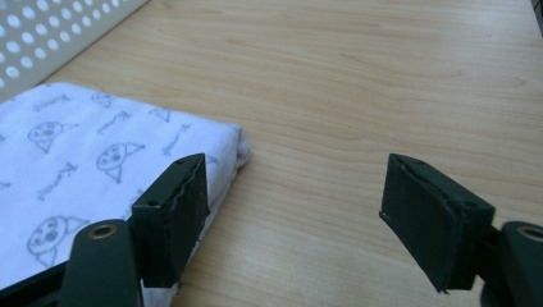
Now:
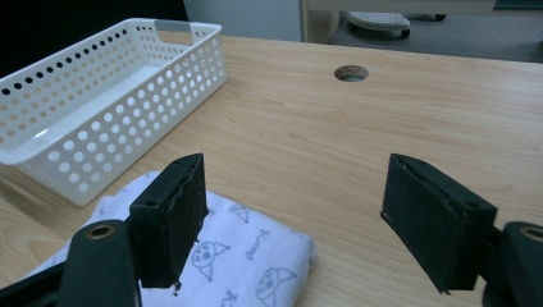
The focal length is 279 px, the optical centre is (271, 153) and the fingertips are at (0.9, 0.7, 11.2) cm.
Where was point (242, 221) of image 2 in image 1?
[162, 120]
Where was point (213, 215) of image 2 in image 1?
[128, 120]
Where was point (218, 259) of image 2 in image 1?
[129, 159]
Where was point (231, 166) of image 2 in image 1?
[158, 76]
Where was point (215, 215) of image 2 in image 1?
[131, 119]
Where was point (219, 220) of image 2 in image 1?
[134, 122]
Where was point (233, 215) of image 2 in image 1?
[152, 116]
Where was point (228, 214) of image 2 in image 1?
[146, 115]
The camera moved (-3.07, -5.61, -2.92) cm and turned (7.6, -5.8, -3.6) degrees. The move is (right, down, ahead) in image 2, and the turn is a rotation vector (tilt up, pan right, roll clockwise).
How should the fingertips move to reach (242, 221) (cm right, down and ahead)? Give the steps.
In image 1: (162, 120)
Lens distortion: small
Corrected for the turn = (162, 120) rotated by (-7.6, 5.8, 3.6) degrees = (195, 152)
Shift in y = 152 − 221 = -69 px
Pixels from centre = 152 − 153 = -1 px
Depth = (focal length × move down − pixels from centre × move ahead) ÷ shift = (279 × (-5.61) − (-1) × (-2.92)) ÷ (-69) = (-1565.19 − 2.92) ÷ (-69) = -1568.11 ÷ (-69) = 22.7 cm
Right of the camera = (x − centre x) × depth ÷ focal length = (242 − 271) × 22.7 ÷ 279 = -2.4 cm
Down from the camera = (y − centre y) × depth ÷ focal length = (221 − 153) × 22.7 ÷ 279 = 5.5 cm
Offset = (right, down, depth) − fingertips = (-2.4, 5.5, 22.7) − (0.9, 0.7, 11.2) = (-3.3, 4.8, 11.5) cm
Between the fingers? no
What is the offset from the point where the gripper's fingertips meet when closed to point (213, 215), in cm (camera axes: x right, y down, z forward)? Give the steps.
In image 1: (128, 120)
Lens distortion: small
Corrected for the turn = (128, 120) rotated by (-7.6, 5.8, 3.6) degrees = (164, 150)
Shift in y = 150 − 215 = -65 px
Pixels from centre = 150 − 153 = -3 px
Depth = (focal length × move down − pixels from centre × move ahead) ÷ shift = (279 × (-5.61) − (-3) × (-2.92)) ÷ (-65) = (-1565.19 − 8.76) ÷ (-65) = -1573.95 ÷ (-65) = 24.2 cm
Right of the camera = (x − centre x) × depth ÷ focal length = (213 − 271) × 24.2 ÷ 279 = -5.0 cm
Down from the camera = (y − centre y) × depth ÷ focal length = (215 − 153) × 24.2 ÷ 279 = 5.4 cm
Offset = (right, down, depth) − fingertips = (-5.0, 5.4, 24.2) − (0.9, 0.7, 11.2) = (-5.9, 4.7, 13.0) cm
Between the fingers? no
